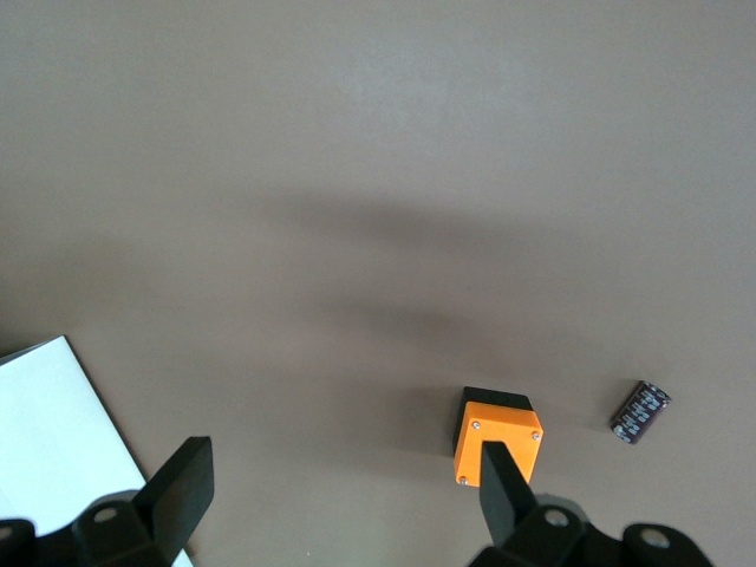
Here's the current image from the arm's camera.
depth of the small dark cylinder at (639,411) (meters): 0.464
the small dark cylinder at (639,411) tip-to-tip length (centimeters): 6.5
